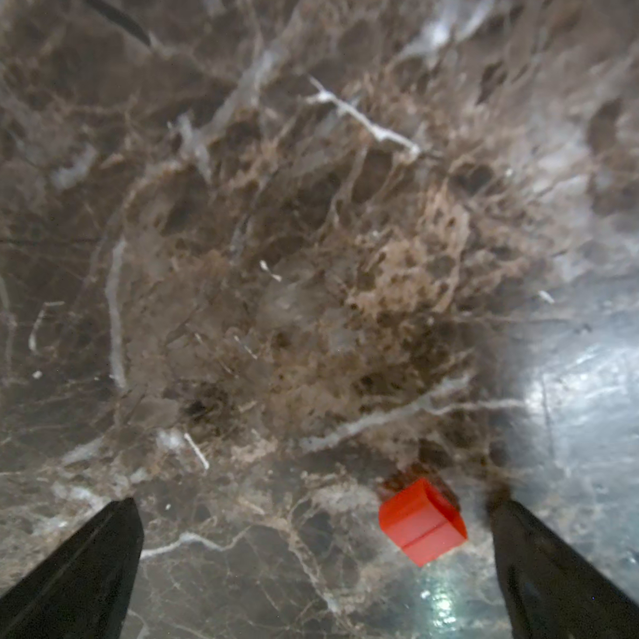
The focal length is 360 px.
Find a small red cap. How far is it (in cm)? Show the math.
Pixel: (419, 521)
Edges: (399, 547), (446, 499)
Size in pixels = sqrt((446 - 399)**2 + (547 - 499)**2) = 67 px
Actual size ~ 1.7 cm
Distance from the camera = focal length * actual size / size in pixels = 360 * 1.7 / 67 = 9.1 cm
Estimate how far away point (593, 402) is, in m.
0.083
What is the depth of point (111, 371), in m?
0.104
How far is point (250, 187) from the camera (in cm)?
8.2
